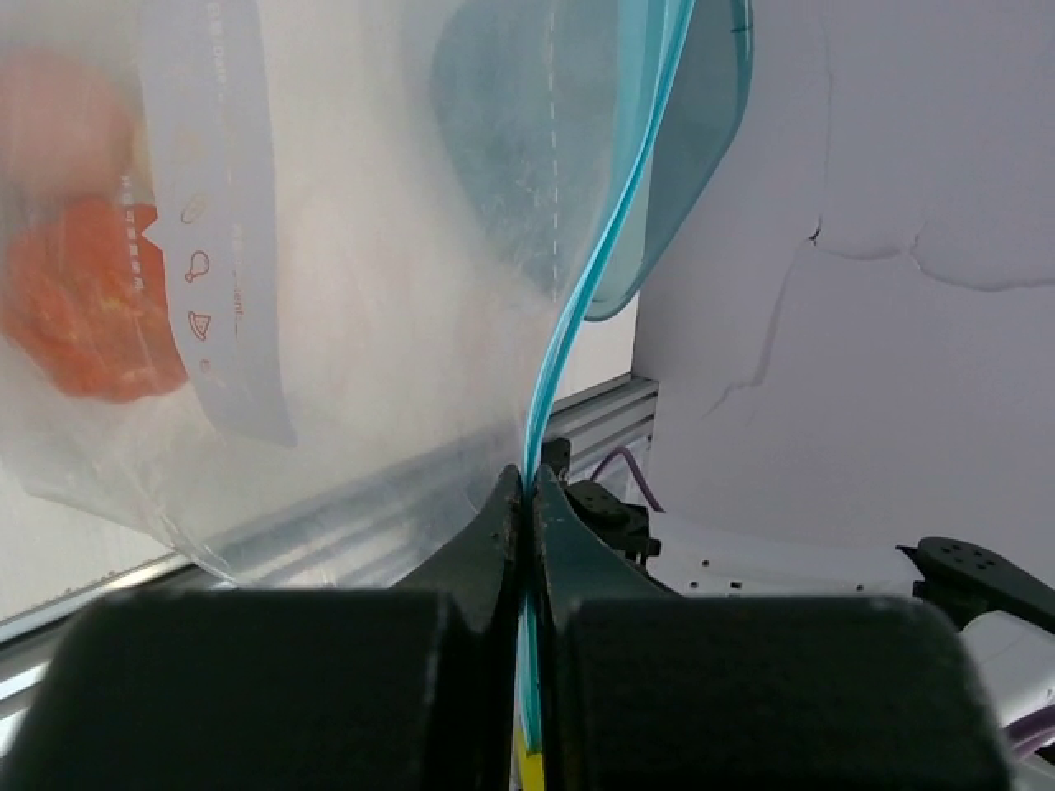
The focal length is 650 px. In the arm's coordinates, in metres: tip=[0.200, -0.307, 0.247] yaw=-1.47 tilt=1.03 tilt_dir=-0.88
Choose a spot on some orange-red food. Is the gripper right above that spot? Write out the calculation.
Orange-red food: at (91, 304)
Going straight down, the gripper lands at: (84, 325)
Offset right in the picture ≈ 0.005 m
Offset up in the picture ≈ 0.010 m
Picture right, in the arm's axes = (cos(yaw), sin(yaw)) = (cos(-1.47), sin(-1.47)) = (0.101, -0.995)
Picture up, in the arm's axes = (-sin(yaw), cos(yaw)) = (0.995, 0.101)
Move = offset right · picture right + offset up · picture up = 0.005 · (0.101, -0.995) + 0.010 · (0.995, 0.101) = (0.010, -0.004) m
New position = tip + move = (0.200, -0.307) + (0.010, -0.004) = (0.210, -0.311) m
Length of the move = √(0.010² + (-0.004)²) = 0.011 m
Lined up (within 0.02 m)? 0.011 < 0.02, so yes
